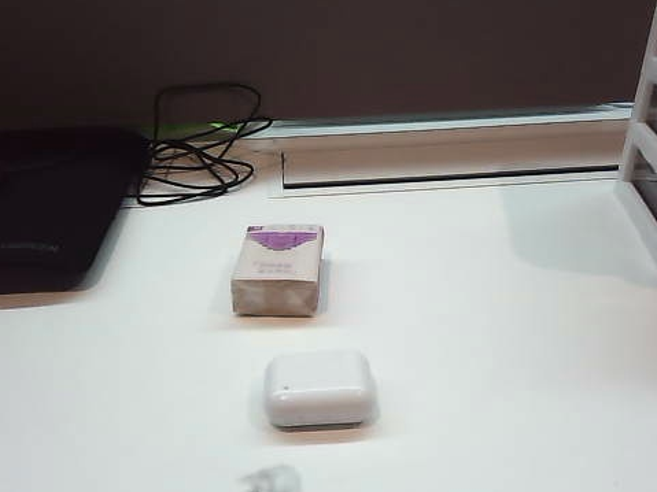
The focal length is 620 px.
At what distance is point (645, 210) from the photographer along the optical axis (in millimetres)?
471

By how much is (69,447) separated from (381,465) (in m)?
0.152

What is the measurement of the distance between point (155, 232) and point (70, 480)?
24.8 cm

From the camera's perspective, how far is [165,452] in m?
0.295

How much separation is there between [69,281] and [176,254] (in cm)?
7.7

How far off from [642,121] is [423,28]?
232 millimetres

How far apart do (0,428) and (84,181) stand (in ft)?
0.895

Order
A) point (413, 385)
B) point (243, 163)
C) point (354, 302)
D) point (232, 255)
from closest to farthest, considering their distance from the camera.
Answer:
1. point (413, 385)
2. point (354, 302)
3. point (232, 255)
4. point (243, 163)

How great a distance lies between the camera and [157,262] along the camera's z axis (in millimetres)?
458

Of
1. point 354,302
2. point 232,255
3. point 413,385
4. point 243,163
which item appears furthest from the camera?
point 243,163

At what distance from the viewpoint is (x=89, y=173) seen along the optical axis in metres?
0.554

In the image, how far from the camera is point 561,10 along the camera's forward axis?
620 millimetres

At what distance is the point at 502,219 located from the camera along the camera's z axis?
50.1 cm

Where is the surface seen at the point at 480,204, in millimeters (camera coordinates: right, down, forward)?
(128, -34, 525)

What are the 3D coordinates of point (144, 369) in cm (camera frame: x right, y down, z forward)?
(-10.4, 7.0, 35.0)

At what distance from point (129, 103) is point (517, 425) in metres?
0.514

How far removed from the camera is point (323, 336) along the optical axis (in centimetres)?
37.3

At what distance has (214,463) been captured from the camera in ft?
0.948

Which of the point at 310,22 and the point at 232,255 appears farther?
the point at 310,22

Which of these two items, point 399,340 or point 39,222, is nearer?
point 399,340

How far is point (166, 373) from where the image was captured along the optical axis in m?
0.347

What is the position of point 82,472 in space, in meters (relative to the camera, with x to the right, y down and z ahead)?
(-0.114, 0.105, 0.287)

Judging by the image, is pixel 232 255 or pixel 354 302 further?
pixel 232 255
